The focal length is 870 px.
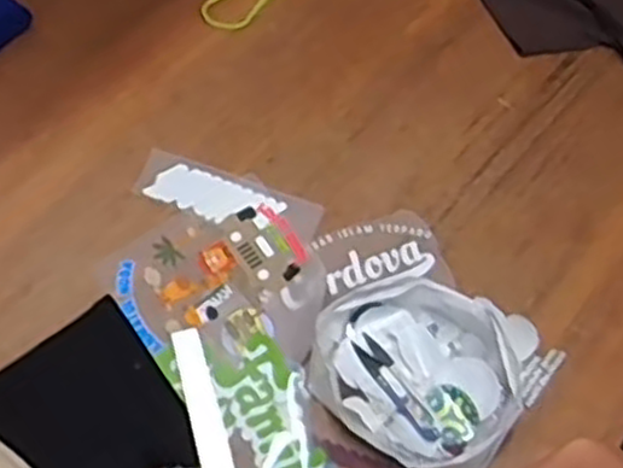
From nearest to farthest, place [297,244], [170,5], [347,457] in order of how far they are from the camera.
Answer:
[347,457]
[297,244]
[170,5]

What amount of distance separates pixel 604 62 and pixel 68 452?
0.725 m

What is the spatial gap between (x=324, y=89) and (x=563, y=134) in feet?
0.918

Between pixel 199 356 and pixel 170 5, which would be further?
pixel 170 5

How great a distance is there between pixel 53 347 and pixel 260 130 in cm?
31.9

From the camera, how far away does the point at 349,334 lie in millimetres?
880

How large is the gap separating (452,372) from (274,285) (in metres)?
0.199

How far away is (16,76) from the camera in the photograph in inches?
39.27

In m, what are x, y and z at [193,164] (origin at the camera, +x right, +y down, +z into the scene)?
(-0.128, -0.076, 0.950)

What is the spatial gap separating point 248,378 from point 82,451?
0.164m

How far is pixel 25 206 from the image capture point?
933mm

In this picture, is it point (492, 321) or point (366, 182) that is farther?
point (366, 182)

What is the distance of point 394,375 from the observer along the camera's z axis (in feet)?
2.736

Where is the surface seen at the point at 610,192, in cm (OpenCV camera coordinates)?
(33.1, -4.6, 94.2)

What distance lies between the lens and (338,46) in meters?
1.018

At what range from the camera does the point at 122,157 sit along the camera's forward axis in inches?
37.41

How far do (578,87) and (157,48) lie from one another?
49.6 centimetres

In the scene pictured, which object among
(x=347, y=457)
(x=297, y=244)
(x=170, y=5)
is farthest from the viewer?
(x=170, y=5)

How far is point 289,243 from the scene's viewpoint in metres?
0.905

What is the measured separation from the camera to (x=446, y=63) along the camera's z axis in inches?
39.62

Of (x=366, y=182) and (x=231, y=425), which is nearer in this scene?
(x=231, y=425)

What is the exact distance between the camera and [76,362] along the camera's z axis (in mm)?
860

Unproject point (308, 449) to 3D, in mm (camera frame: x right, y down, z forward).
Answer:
(-2, 200, 814)
